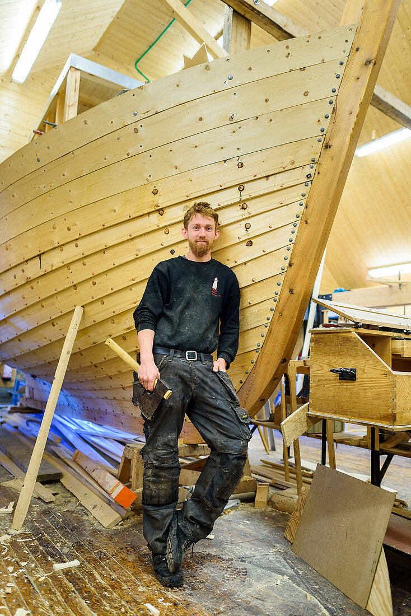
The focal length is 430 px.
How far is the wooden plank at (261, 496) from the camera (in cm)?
259.4
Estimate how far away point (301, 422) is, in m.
1.805
